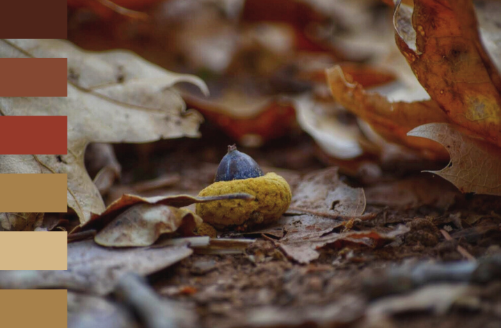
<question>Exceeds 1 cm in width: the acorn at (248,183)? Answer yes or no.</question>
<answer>Yes.</answer>
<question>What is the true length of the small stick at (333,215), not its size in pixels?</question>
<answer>The longest side of the small stick at (333,215) is approximately 2.3 cm.</answer>
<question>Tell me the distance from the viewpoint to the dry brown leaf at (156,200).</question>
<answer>In camera coordinates, the dry brown leaf at (156,200) has a depth of 15.2 cm.</answer>
